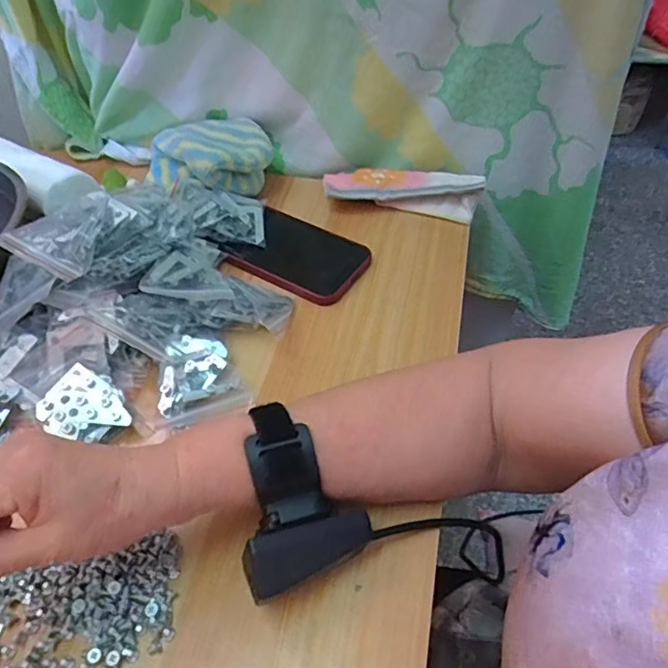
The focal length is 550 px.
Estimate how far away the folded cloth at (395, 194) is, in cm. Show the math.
Edges: (325, 175), (478, 201)
Physical size ≈ 15.0 cm
Size in the image = √((478 − 325)² + (201 − 175)²) = 155 px
Depth = focal length × physical size / size in the image = 550 × 15.0 / 155 = 53.2 cm
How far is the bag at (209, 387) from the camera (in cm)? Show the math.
Edges: (158, 397), (251, 397)
Physical size ≈ 6.7 cm
Size in the image = 251 − 158 = 93 px
Depth = focal length × physical size / size in the image = 550 × 6.7 / 93 = 39.6 cm
